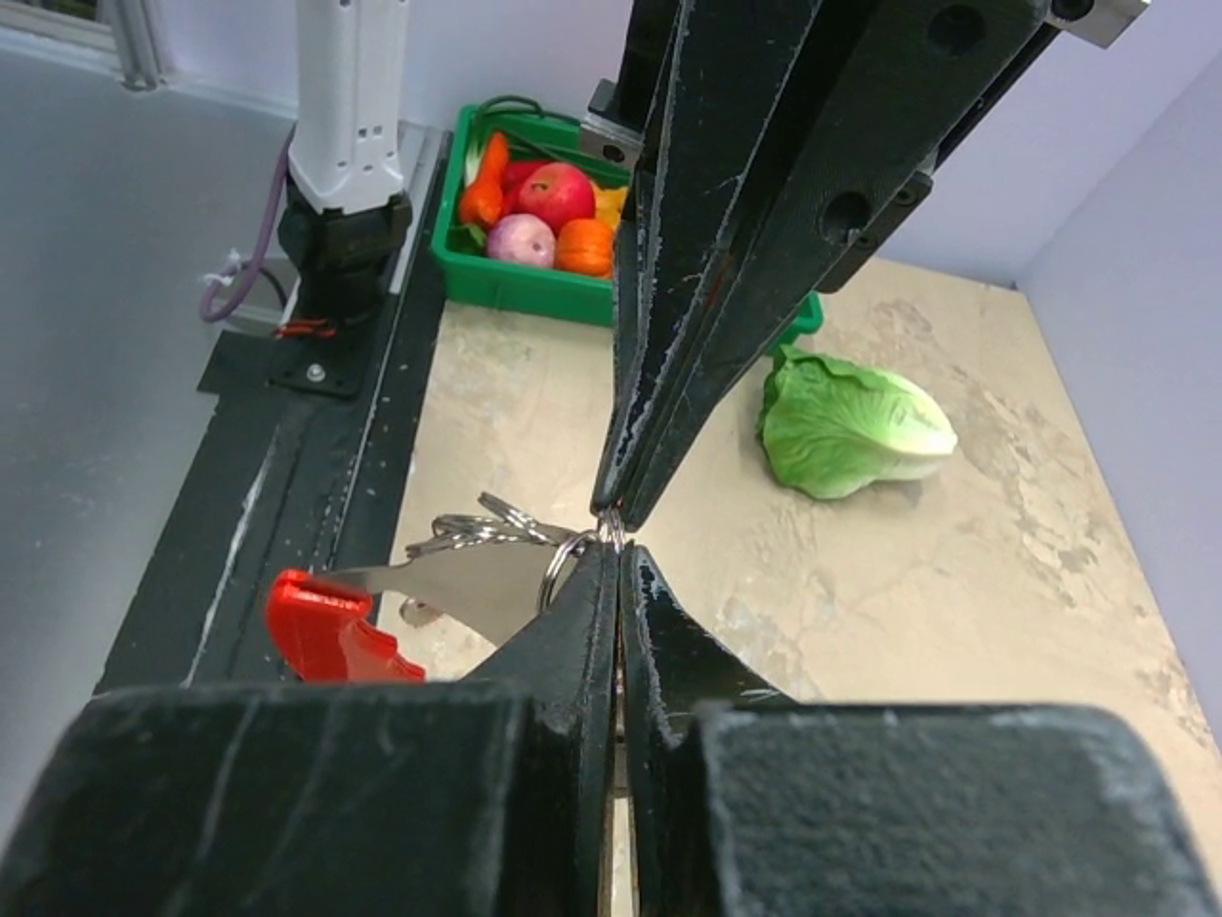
Prompt: Could a parallel gripper set to 300 mm close around the lettuce? Reply YES or NO.
Response: YES

Prompt: How far from the camera would you say the lettuce is? I need it in mm.
Response: 636

Prompt: Determine the distance from the keys at pixel column 459, row 574 to the lettuce at pixel column 856, row 425. I need it in mm.
Response: 533

